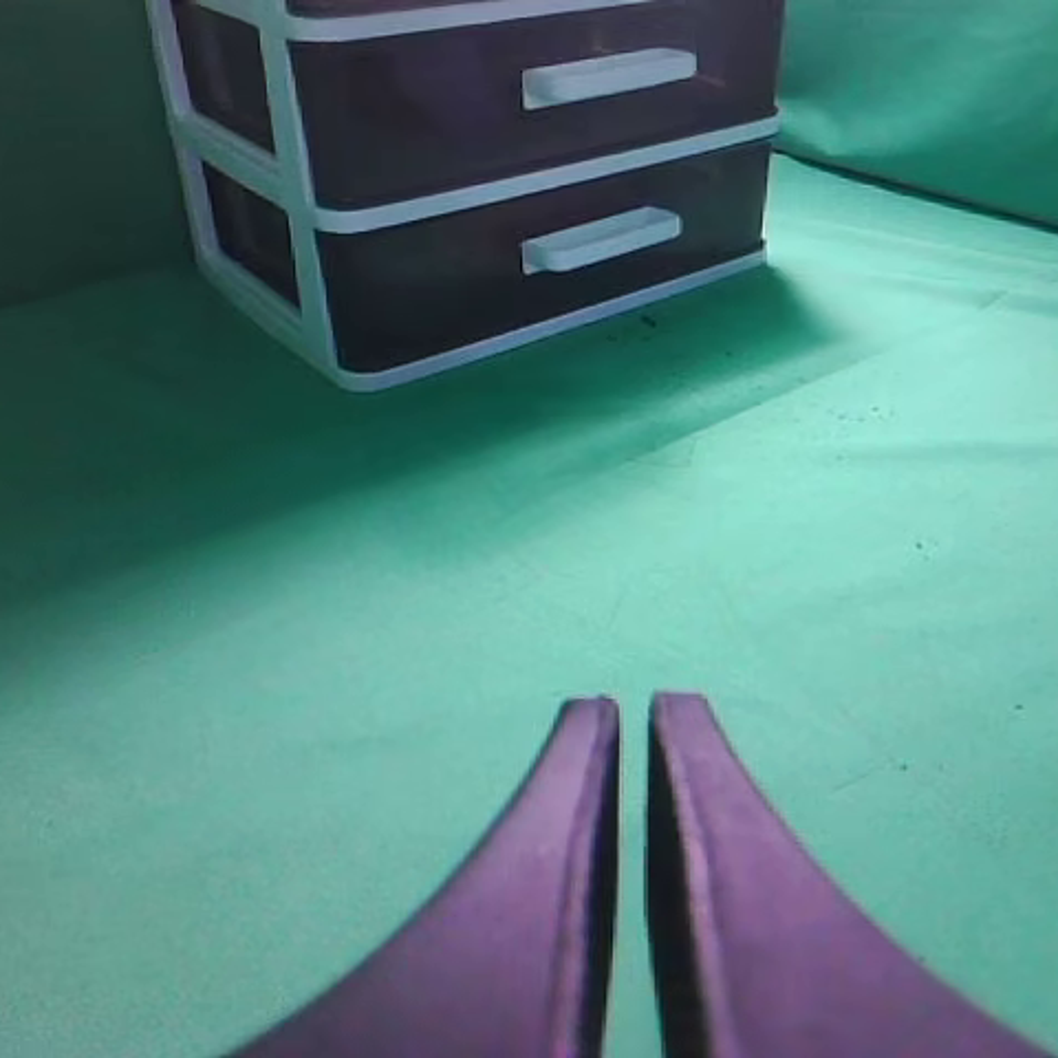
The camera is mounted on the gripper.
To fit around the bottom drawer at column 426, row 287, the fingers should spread 0.078 m.
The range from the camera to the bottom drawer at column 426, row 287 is 0.621 m.
